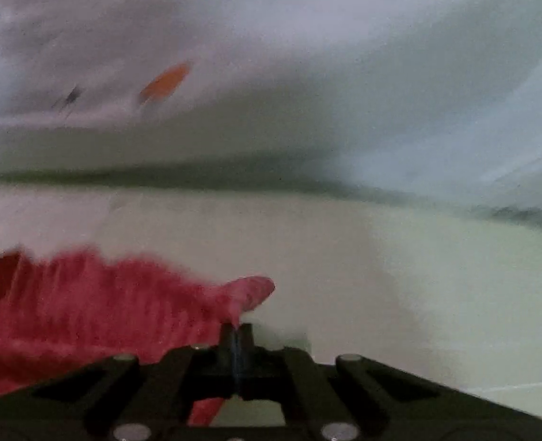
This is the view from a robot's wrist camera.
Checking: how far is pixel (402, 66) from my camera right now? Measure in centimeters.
32 cm
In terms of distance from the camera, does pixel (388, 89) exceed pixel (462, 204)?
no
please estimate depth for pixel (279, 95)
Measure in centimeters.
35 cm
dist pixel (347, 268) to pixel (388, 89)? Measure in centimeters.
19 cm
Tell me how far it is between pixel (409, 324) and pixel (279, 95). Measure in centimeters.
25 cm
